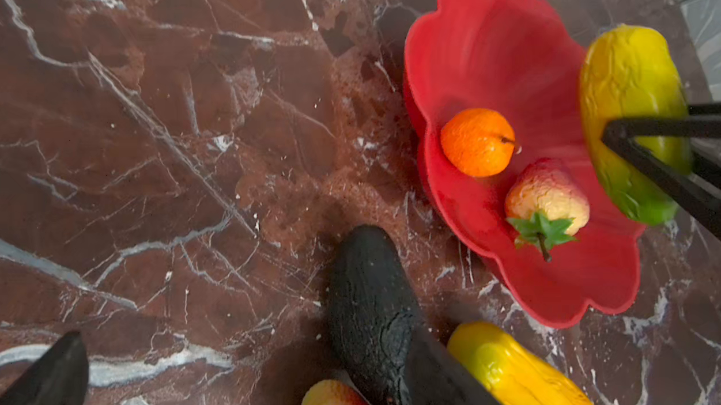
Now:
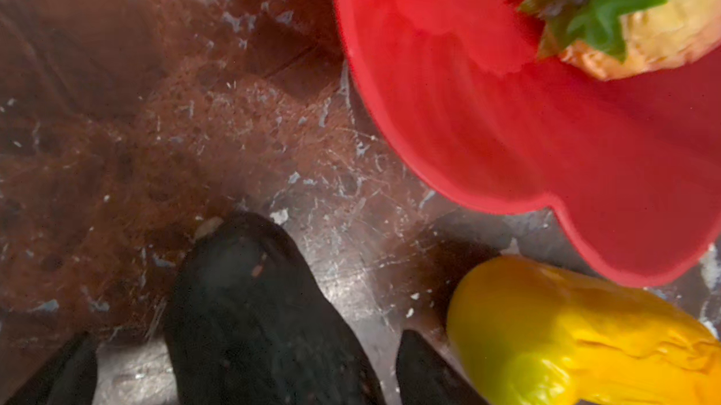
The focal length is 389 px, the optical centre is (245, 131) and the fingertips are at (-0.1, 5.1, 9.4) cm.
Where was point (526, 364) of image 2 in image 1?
[487, 350]
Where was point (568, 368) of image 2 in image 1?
[507, 369]
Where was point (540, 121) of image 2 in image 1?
[496, 254]
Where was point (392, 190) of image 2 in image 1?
[422, 264]
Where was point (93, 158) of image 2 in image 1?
[306, 190]
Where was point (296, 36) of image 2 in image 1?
[388, 174]
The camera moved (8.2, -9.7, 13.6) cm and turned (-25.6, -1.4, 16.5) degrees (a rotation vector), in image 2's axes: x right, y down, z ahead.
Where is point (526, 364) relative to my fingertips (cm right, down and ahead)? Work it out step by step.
Same point in image 1: (487, 350)
Lens distortion: small
Without the rotation = (487, 350) rotated by (25.6, 1.4, -16.5) degrees = (501, 91)
Parallax in y = 91 − 364 = -273 px
Pixels from centre = 91 − 131 = -40 px
Depth = (focal length × move down − pixels from centre × move ahead) / parallax = (389 × (-9.7) − (-40) × 13.6) / (-273) = (-3773.3 − (-544)) / (-273) = -3229.3 / (-273) = 11.8 cm
Right of the camera ≈ 8.5 cm
Down from the camera ≈ 6.6 cm
From the fingertips = (right, down, depth) − fingertips = (8.5, 6.6, 11.8) − (-0.1, 5.1, 9.4) = (8.6, 1.5, 2.4) cm
Would the fingertips close on that exact spot? no
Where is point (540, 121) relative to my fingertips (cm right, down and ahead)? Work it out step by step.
Same point in image 1: (496, 254)
Lens distortion: small, but non-square pixels can throw off triangulation
Depth by eye ≈ 14.7 cm
Right of the camera = (x − centre x) × depth / focal length = (540 − 245) × 14.7 / 389 = 11.1 cm
Down from the camera = (y − centre y) × depth / focal length = (121 − 131) × 14.7 / 389 = -0.4 cm
From the fingertips = (right, down, depth) − fingertips = (11.1, -0.4, 14.7) − (-0.1, 5.1, 9.4) = (11.2, -5.5, 5.3) cm
Would the fingertips close on that exact spot? no
